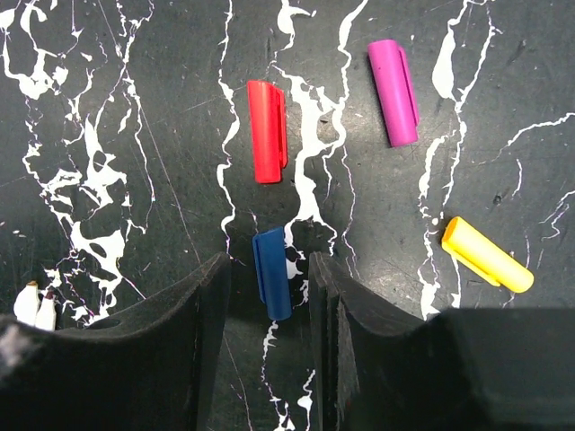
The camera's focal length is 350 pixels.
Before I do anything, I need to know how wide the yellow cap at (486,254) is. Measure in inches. 0.6 in.
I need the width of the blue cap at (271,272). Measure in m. 0.014 m.
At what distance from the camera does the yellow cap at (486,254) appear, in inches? 5.8 in.
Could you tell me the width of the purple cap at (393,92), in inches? 0.6 in.
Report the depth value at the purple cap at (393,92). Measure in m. 0.140 m.
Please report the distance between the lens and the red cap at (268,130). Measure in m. 0.146 m.
